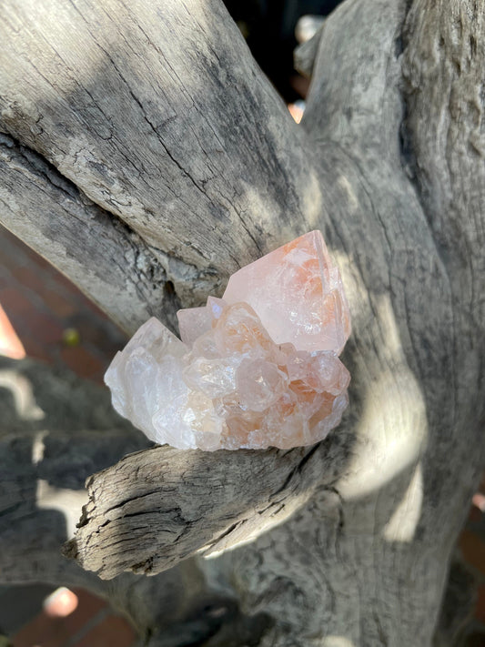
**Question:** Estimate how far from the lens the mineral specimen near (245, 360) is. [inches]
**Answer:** The depth is 8.8 inches.

